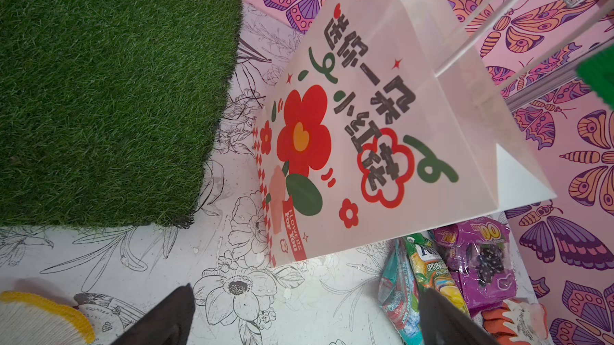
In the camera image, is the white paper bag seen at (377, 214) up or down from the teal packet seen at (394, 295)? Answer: up
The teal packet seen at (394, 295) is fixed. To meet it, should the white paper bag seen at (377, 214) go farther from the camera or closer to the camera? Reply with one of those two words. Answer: farther
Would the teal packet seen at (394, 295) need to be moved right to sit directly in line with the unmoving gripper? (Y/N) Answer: N
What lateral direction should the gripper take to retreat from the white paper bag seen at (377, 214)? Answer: left
